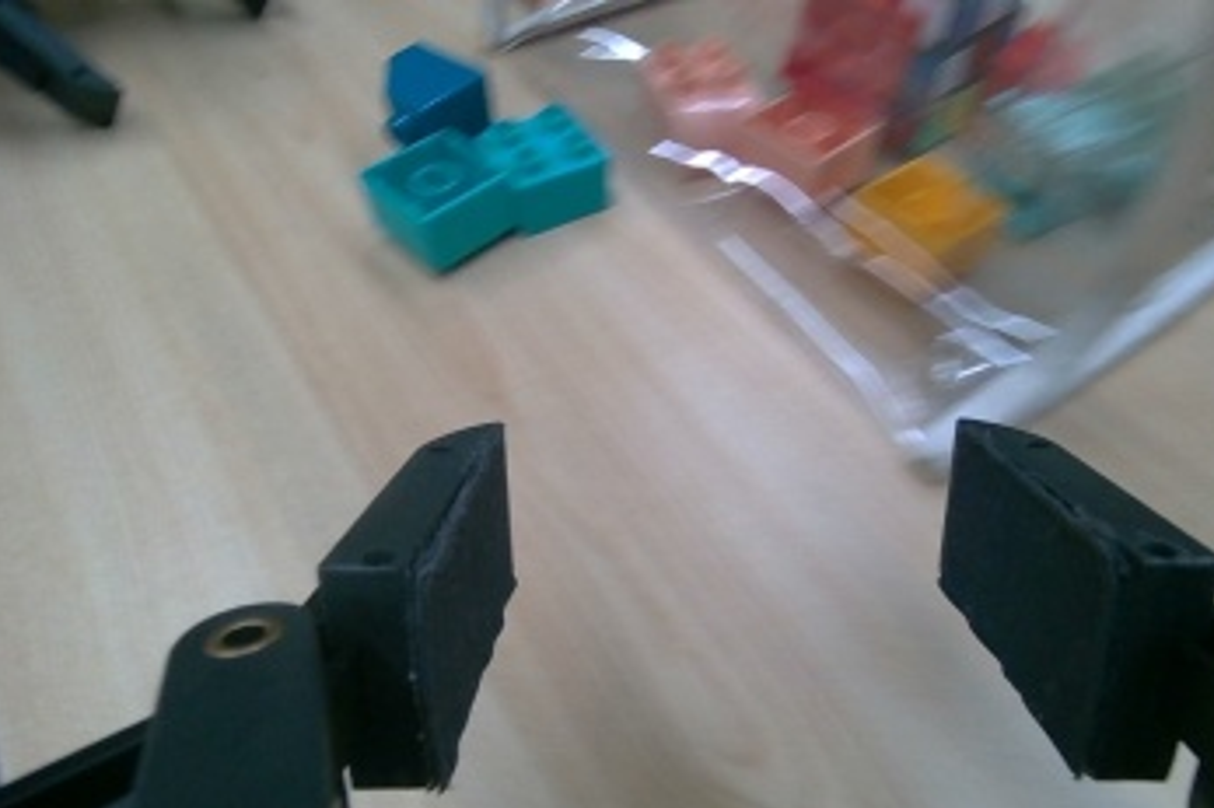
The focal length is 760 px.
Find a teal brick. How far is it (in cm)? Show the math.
Location: (484, 173)
Edges: (411, 144), (468, 257)
Apparent size = sqrt((468 - 411)**2 + (257 - 144)**2) = 127 px
Real size ~ 3.8 cm
Distance = focal length * real size / apparent size = 760 * 3.8 / 127 = 22.7 cm
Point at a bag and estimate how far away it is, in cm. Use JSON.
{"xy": [1005, 264], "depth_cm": 23.5}
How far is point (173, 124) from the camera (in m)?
0.269
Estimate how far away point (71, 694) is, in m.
0.152
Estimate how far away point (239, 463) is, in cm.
18.5
